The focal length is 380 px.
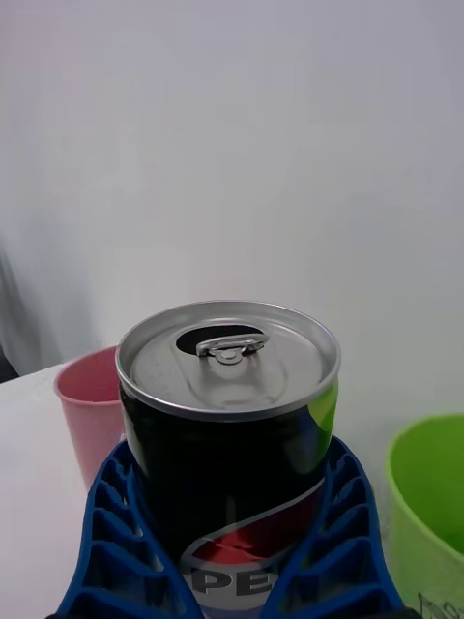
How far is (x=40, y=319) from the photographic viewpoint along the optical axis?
60.73 inches

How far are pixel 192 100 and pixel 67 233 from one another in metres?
0.654

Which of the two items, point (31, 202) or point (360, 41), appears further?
point (31, 202)

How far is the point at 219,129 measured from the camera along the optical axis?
1.606 feet

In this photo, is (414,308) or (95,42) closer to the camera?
(414,308)

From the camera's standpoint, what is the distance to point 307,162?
0.403 m

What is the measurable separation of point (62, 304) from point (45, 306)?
0.225 m

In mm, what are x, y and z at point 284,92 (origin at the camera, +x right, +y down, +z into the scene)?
(60, -235, 402)

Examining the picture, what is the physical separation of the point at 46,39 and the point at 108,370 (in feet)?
2.460

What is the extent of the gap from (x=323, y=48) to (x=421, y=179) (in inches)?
6.33

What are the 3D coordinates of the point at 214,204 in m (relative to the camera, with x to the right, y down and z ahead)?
(-0.020, -0.152, 0.538)

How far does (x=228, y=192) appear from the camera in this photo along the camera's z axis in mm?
509

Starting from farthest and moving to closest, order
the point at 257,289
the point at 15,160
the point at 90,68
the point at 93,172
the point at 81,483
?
1. the point at 15,160
2. the point at 93,172
3. the point at 90,68
4. the point at 81,483
5. the point at 257,289

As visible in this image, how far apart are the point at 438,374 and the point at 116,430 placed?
323mm

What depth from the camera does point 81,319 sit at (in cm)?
112.7

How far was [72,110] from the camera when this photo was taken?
803mm

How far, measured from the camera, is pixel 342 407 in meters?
0.456

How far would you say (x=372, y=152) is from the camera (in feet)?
1.138

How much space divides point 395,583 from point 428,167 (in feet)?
1.056

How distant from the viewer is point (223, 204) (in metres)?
0.521

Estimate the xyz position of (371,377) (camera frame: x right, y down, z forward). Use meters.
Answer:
(0.156, 0.071, 0.412)

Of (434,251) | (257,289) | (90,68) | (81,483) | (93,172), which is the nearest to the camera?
(434,251)

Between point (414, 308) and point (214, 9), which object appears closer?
point (414, 308)
